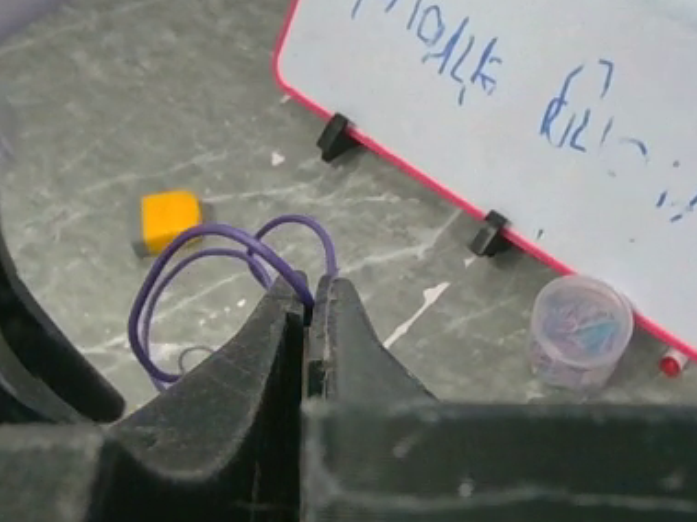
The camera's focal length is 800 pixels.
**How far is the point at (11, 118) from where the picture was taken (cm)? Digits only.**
25.4

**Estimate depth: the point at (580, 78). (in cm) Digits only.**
50.2

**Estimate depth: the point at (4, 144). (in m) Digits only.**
0.242

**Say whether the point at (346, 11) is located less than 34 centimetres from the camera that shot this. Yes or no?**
no

